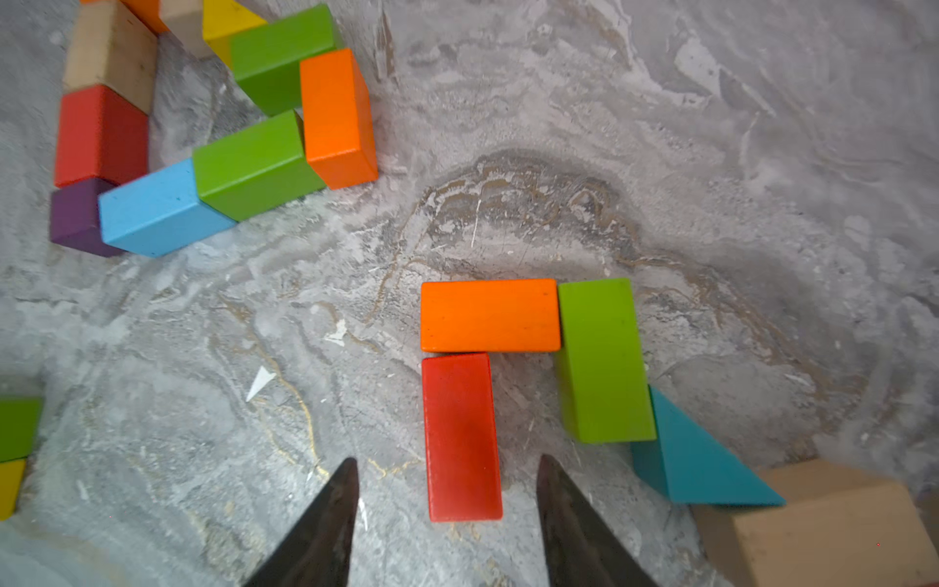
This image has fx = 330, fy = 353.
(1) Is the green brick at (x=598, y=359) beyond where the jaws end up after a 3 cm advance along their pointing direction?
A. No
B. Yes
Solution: B
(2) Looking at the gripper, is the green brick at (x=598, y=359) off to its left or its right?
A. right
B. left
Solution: A
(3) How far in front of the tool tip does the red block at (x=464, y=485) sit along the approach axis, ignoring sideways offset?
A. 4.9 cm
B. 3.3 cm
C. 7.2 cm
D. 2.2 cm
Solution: D
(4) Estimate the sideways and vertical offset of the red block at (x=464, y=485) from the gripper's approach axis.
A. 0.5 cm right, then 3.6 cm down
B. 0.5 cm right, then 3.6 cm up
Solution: A
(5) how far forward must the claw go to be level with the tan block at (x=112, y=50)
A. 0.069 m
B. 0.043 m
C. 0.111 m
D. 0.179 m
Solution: D
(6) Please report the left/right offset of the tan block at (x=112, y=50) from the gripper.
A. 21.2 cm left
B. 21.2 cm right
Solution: A
